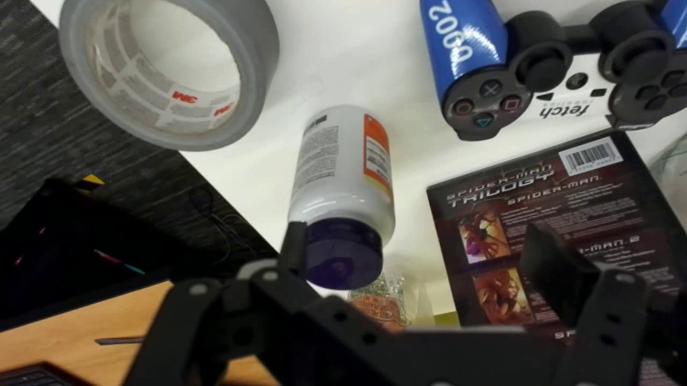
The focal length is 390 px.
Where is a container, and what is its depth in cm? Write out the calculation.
Location: (342, 196)
Endpoints: (291, 197), (393, 197)
Size in the image = 393 - 291 = 102 px
Physical size ≈ 5.7 cm
Depth = focal length * physical size / size in the image = 390 * 5.7 / 102 = 21.8 cm
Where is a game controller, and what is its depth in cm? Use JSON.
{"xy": [528, 70], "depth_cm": 19.3}
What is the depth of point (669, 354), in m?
0.11
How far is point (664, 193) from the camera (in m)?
0.27
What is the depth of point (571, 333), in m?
0.22
